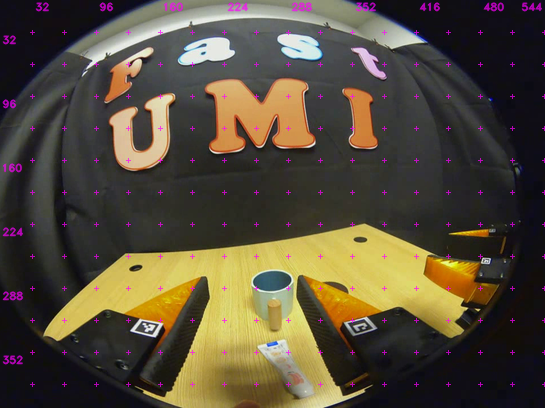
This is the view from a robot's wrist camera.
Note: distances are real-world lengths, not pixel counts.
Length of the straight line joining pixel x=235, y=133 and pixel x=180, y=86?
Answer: Just about 374 millimeters.
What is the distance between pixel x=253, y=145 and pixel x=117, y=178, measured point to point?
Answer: Roughly 612 millimeters in a straight line.
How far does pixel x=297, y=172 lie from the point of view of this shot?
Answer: I'd say 735 millimeters.
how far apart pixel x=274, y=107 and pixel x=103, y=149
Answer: About 791 millimeters.
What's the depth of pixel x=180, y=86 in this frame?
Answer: The depth is 550 millimeters.
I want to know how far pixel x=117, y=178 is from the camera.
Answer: About 565 millimeters from the camera.
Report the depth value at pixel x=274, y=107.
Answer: Roughly 651 millimeters.
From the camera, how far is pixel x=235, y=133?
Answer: Its depth is about 643 millimeters.
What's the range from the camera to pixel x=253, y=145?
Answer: About 677 millimeters from the camera.
